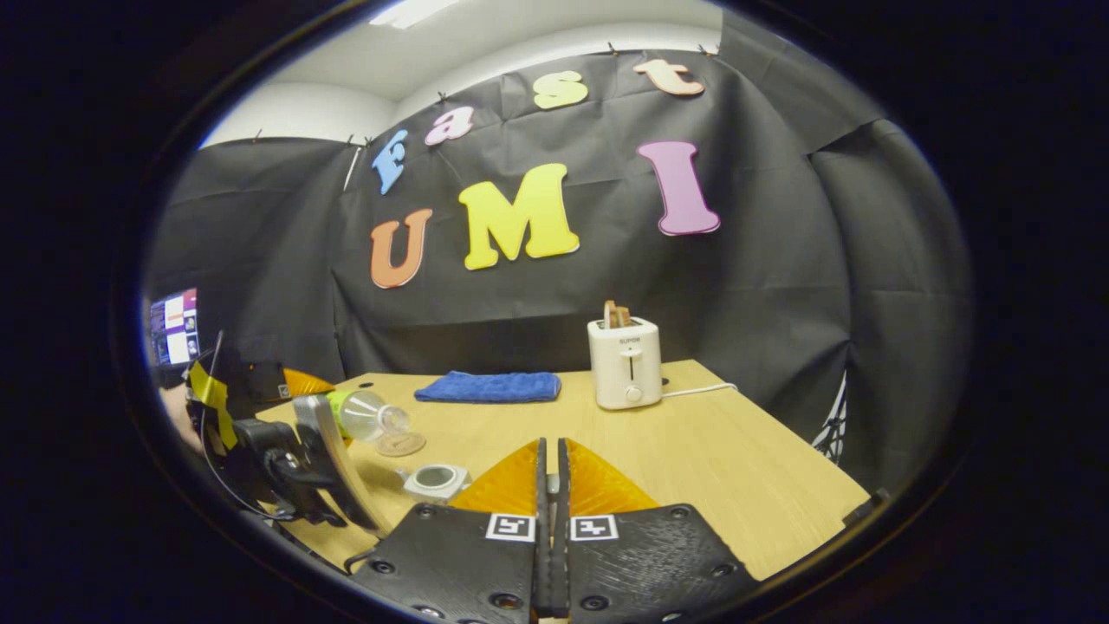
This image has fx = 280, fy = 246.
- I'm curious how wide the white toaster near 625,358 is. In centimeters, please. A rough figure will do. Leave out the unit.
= 12
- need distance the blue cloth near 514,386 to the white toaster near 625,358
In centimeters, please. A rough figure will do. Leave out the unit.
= 28
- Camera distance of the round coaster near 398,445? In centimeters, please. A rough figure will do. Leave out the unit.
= 36
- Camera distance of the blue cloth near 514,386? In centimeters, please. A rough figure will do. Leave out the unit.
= 60
